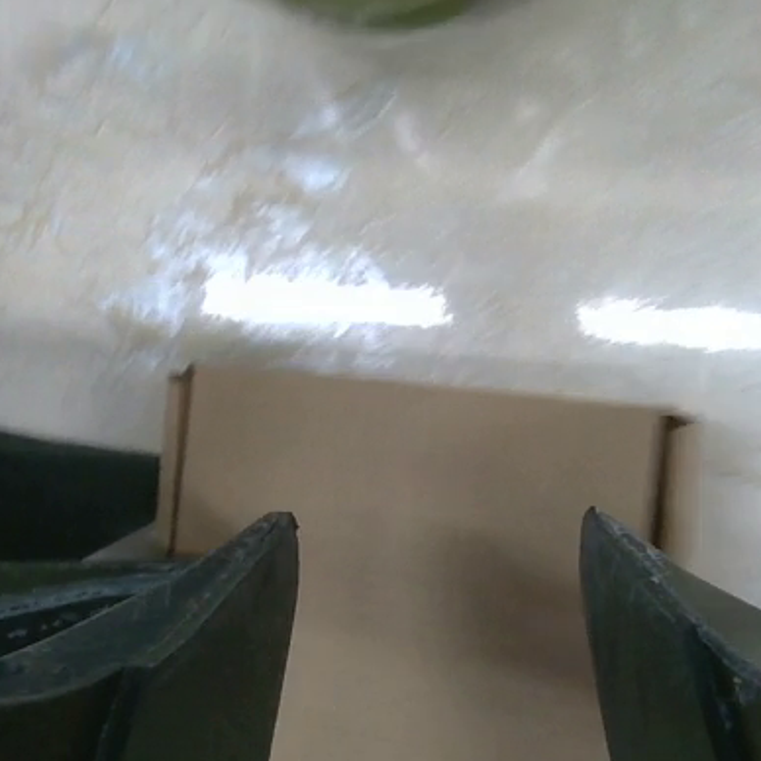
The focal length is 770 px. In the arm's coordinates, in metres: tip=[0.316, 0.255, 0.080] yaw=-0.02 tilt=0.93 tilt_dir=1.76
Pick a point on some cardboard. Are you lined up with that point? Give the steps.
Cardboard: pixel (438, 712)
Spot straight below the gripper: (479, 514)
Error right in the image ≈ -0.010 m
Error up in the image ≈ -0.048 m
Image right, in the arm's axes = (cos(yaw), sin(yaw)) = (cos(-0.02), sin(-0.02)) = (1.000, -0.020)
Image up, in the arm's axes = (-sin(yaw), cos(yaw)) = (0.020, 1.000)
Move = error right × image right + error up × image up = -0.010 × (1.000, -0.020) + (-0.048) × (0.020, 1.000) = (-0.011, -0.048) m
Goal = tip + move = (0.316, 0.255) + (-0.011, -0.048) = (0.305, 0.207) m
Distance to move = √((-0.011)² + (-0.048)²) = 0.049 m
Lined up (within 0.02 m)? 0.049 ≥ 0.02, so no
